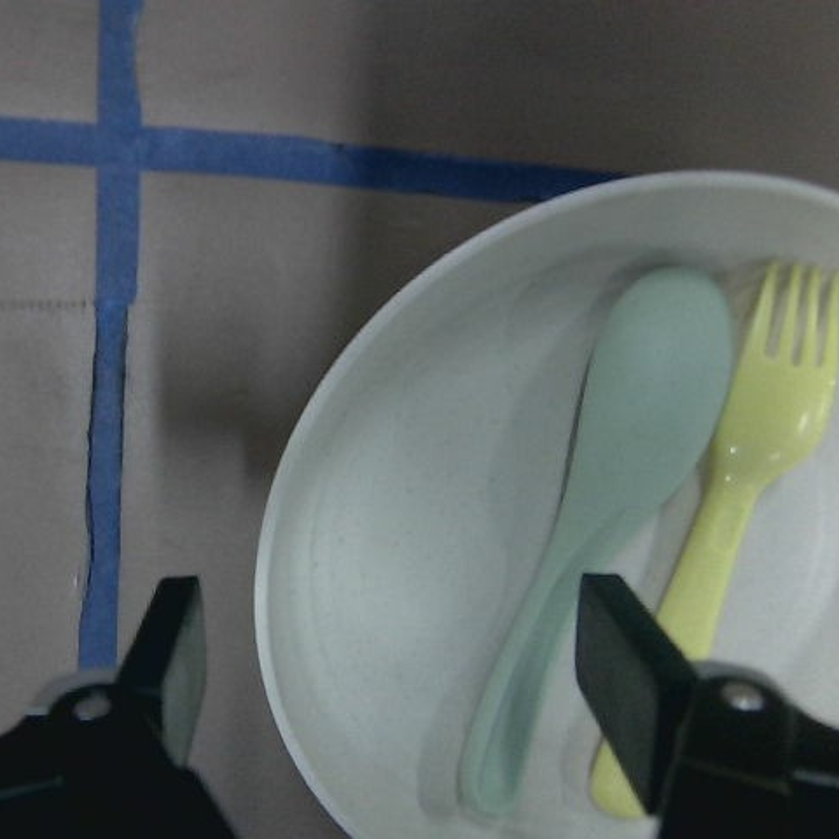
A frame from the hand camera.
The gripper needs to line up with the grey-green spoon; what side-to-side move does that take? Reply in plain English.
My estimate is 68 millimetres right.
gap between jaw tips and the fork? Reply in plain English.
It measures 116 millimetres.
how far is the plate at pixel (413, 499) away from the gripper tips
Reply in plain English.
64 millimetres, roughly.
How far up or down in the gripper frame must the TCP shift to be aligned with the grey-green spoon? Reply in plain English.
Looks like 39 millimetres up.
